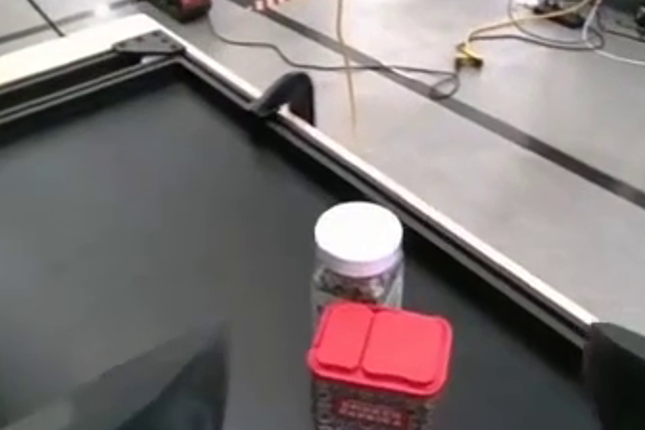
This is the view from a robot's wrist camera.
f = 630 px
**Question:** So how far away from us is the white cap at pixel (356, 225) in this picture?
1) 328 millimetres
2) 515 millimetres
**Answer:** 1) 328 millimetres

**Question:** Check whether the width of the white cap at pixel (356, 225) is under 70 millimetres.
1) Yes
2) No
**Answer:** 1) Yes

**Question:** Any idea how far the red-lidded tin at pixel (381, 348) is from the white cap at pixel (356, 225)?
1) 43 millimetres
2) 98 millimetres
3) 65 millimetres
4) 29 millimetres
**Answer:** 3) 65 millimetres

